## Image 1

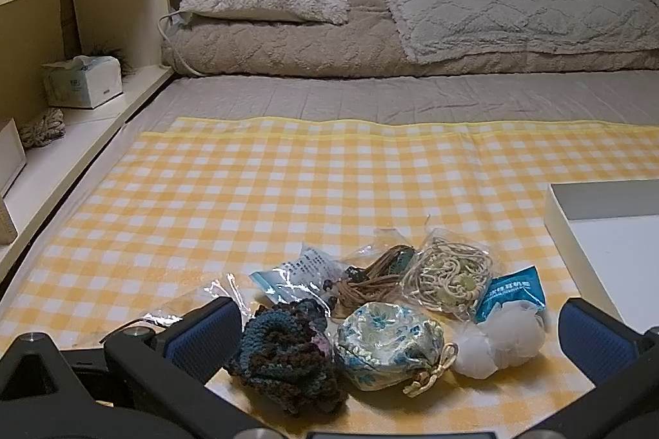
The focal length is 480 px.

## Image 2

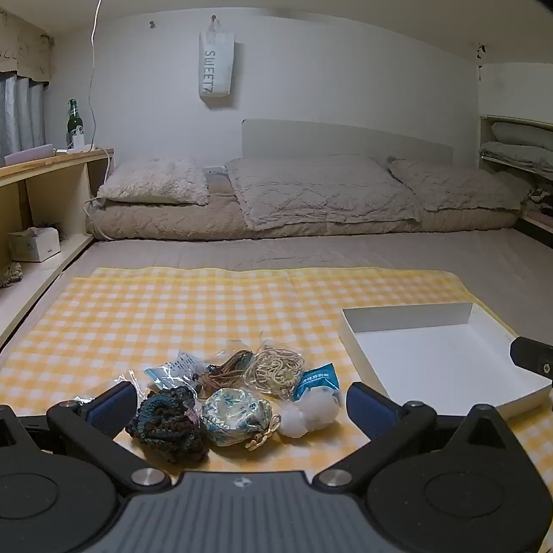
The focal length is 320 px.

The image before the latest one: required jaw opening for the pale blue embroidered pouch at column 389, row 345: 8.7 cm
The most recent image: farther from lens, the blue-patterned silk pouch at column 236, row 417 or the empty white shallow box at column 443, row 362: the empty white shallow box
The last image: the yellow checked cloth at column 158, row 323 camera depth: 55.6 cm
